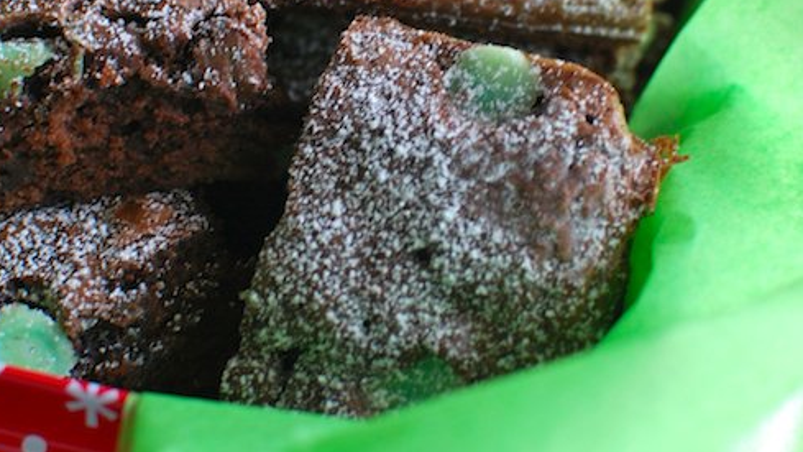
Grasp planning: width of the brownie located at <440, 226>?
[A] 40mm [B] 88mm [C] 60mm [D] 27mm

A

distance from camera to the brownie located at <440, 226>?
[A] 685mm [B] 210mm [C] 380mm

B

Estimate, in the real 3D scene, the distance from the green candy piece located at <27, 341> to the brownie located at <440, 226>.
[A] 102mm [B] 51mm

B

What's the depth to the green candy piece located at <27, 341>?
[A] 220mm [B] 468mm [C] 321mm

A

